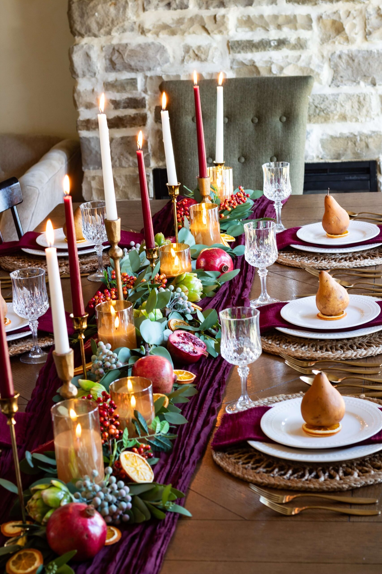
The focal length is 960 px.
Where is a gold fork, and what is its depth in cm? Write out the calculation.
Location: (326, 496)
Edges: (249, 487), (377, 501)
Apparent span = √((377 - 249)² + (501 - 487)²) = 129 px
Actual span ≈ 19.0 cm
Depth = focal length × actual span / apparent span = 960 × 19.0 / 129 = 141.4 cm
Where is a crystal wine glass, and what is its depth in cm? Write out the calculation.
Location: (241, 347)
Edges: (240, 307), (241, 409)
Apparent span = √((241 - 240)² + (409 - 307)²) = 102 px
Actual span ≈ 17.5 cm
Depth = focal length × actual span / apparent span = 960 × 17.5 / 102 = 164.7 cm
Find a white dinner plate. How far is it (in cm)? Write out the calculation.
Location: (311, 320)
Edges: (281, 315), (380, 312)
Apparent span = √((380 - 281)² + (315 - 312)²) = 99 px
Actual span ≈ 20.5 cm
Depth = focal length × actual span / apparent span = 960 × 20.5 / 99 = 198.8 cm
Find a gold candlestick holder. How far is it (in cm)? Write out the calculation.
Location: (115, 250)
Edges: (112, 221), (121, 300)
Apparent span = √((121 - 112)² + (300 - 221)²) = 80 px
Actual span ≈ 14.8 cm
Depth = focal length × actual span / apparent span = 960 × 14.8 / 80 = 177.6 cm
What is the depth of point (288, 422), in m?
1.578
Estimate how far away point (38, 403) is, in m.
1.748
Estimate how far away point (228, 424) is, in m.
1.598
